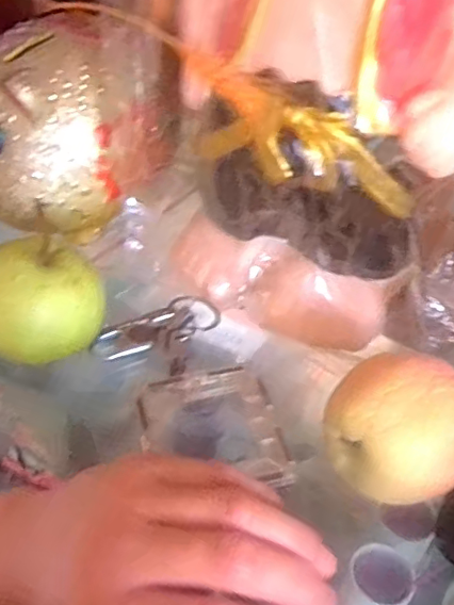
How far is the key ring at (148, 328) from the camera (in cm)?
38.2
